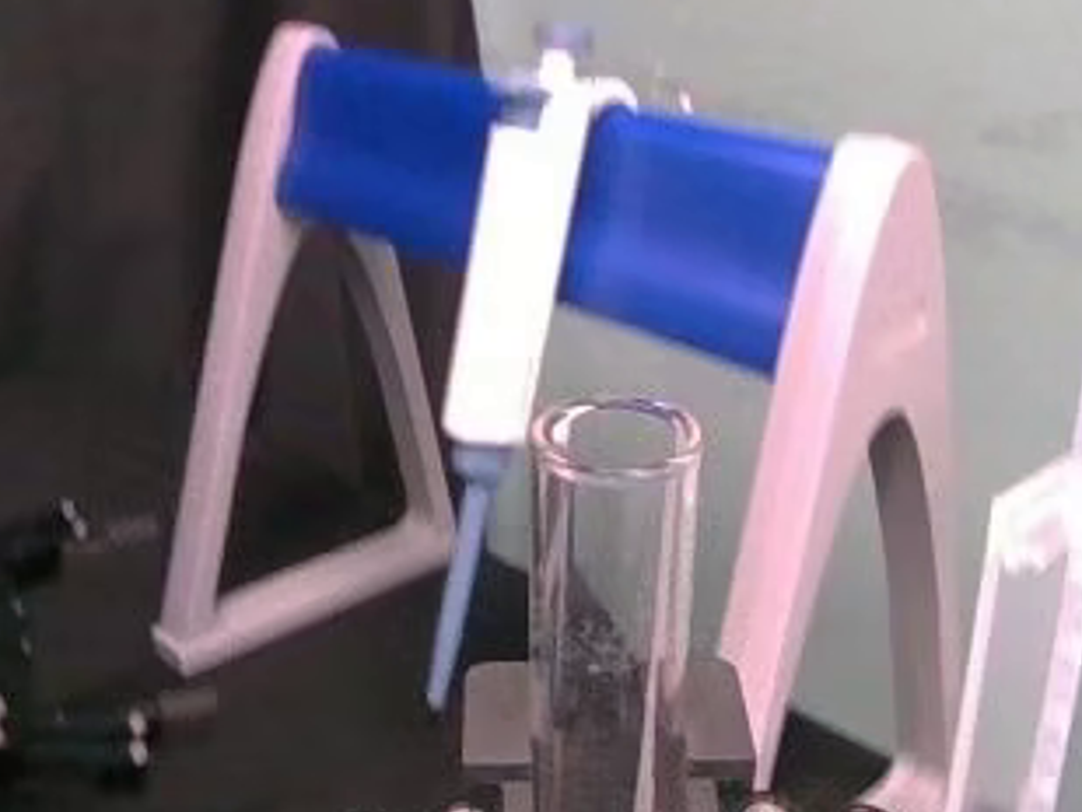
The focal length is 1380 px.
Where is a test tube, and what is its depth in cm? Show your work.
Position in the image: (618, 463)
Endpoints: (533, 691), (677, 691)
Apparent size = 677 - 533 = 144 px
Real size ≈ 1.5 cm
Depth = focal length × real size / apparent size = 1380 × 1.5 / 144 = 14.4 cm
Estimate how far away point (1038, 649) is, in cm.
37.9
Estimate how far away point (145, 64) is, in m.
0.897
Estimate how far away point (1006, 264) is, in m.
0.794
